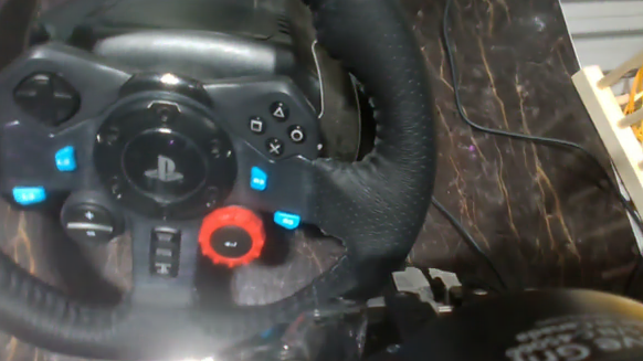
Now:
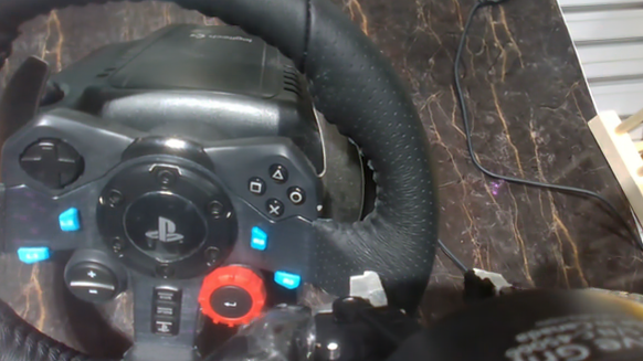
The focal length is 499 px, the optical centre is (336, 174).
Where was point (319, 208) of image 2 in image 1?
[320, 147]
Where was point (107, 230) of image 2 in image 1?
[105, 169]
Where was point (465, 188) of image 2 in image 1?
[452, 140]
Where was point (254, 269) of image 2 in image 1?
[253, 210]
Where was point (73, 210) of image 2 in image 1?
[69, 148]
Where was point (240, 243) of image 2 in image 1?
[239, 183]
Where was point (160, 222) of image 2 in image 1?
[160, 161]
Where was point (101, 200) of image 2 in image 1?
[98, 138]
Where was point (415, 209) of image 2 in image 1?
[416, 145]
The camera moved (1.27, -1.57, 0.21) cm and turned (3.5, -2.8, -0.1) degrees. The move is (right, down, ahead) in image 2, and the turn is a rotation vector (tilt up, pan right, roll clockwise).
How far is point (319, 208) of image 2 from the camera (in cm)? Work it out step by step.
Match in image 1: (320, 147)
Lens distortion: small
Without the rotation = (320, 147) rotated by (-3.5, 2.8, 0.1) degrees = (344, 178)
Shift in y = 178 - 208 = -30 px
Pixels from centre = 178 - 174 = 4 px
Depth = (focal length · move down - pixels from centre · move ahead) / shift = (499 · (-1.57) - 4 · 0.21) / (-30) = (-783.43 - 0.84) / (-30) = -784.27 / (-30) = 26.1 cm
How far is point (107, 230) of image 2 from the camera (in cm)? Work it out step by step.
Match in image 1: (105, 169)
Lens distortion: small
Without the rotation = (105, 169) rotated by (-3.5, 2.8, 0.1) degrees = (134, 199)
Shift in y = 199 - 230 = -31 px
Pixels from centre = 199 - 174 = 25 px
Depth = (focal length · move down - pixels from centre · move ahead) / shift = (499 · (-1.57) - 25 · 0.21) / (-31) = (-783.43 - 5.25) / (-31) = -788.68 / (-31) = 25.4 cm
